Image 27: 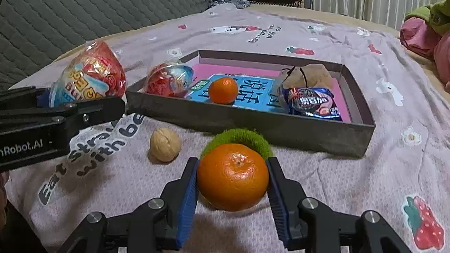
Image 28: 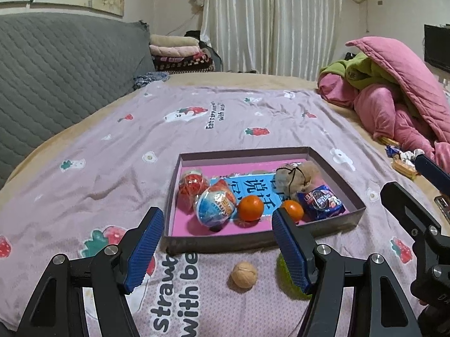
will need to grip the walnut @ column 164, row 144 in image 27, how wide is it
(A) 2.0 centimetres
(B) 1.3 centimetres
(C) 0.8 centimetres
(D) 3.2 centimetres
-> D
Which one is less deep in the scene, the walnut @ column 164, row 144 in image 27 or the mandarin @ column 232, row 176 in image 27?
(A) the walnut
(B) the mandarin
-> B
